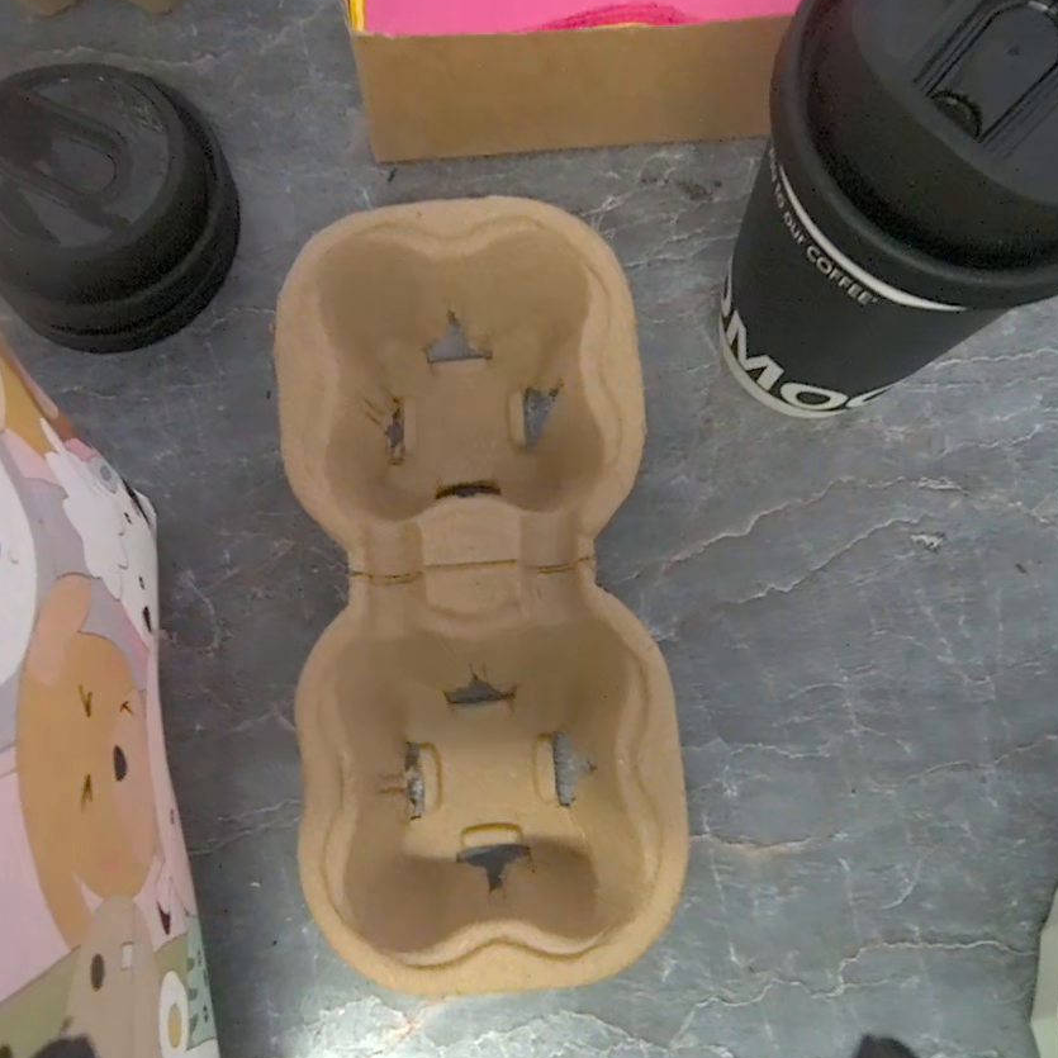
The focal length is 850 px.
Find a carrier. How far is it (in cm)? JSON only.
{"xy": [478, 658], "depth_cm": 25.7}
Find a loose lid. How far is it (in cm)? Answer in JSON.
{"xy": [98, 208], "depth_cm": 27.6}
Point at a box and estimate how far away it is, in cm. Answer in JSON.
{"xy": [554, 94], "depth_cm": 28.1}
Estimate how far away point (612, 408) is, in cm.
25.1
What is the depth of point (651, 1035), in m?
0.262
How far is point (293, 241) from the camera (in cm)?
30.8
